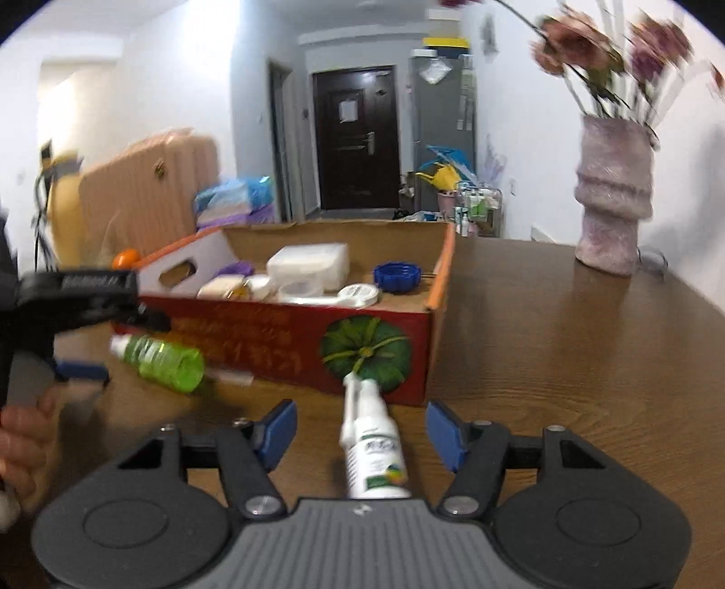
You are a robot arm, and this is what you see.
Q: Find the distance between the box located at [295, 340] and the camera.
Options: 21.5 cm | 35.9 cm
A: 21.5 cm
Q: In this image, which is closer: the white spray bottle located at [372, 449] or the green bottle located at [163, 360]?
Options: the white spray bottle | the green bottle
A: the white spray bottle
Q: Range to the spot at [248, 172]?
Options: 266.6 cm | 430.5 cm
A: 266.6 cm
